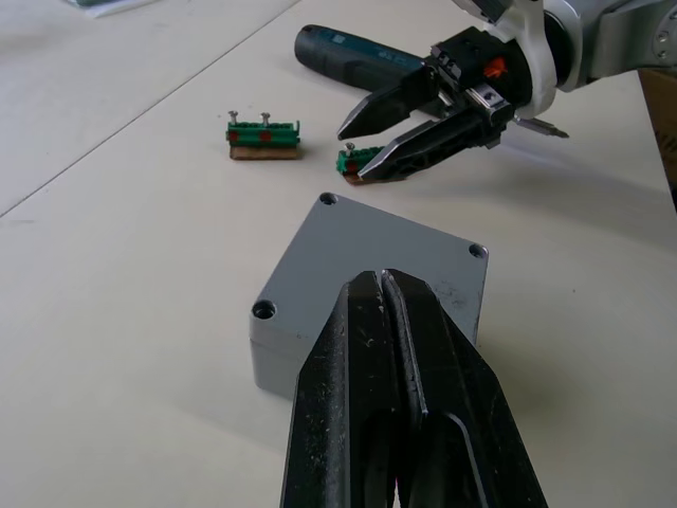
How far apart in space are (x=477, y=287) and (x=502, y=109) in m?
0.12

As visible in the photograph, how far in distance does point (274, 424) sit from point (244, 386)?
0.069 ft

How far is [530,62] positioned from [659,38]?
6.9 cm

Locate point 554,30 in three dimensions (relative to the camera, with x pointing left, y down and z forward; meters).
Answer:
(-0.122, -0.125, 0.232)

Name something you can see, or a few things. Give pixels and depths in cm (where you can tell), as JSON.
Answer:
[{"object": "lid", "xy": [394, 266]}, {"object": "electric screwdriver", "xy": [360, 58], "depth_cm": 32.4}]

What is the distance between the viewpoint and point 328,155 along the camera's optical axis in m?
0.29

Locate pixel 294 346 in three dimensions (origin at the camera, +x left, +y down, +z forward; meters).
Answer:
(0.015, 0.032, 0.142)

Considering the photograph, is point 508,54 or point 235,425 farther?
point 508,54

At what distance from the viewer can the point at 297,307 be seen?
0.471 feet

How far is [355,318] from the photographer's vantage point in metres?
0.07

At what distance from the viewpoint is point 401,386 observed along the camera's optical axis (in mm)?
63

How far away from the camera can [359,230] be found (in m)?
0.17

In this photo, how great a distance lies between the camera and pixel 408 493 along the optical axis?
0.06 m

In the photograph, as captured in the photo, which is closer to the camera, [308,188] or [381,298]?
[381,298]

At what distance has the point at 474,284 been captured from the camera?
0.16 m

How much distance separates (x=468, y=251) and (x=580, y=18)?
0.16 m

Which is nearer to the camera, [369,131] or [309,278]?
[309,278]

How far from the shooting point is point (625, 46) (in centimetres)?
22.9
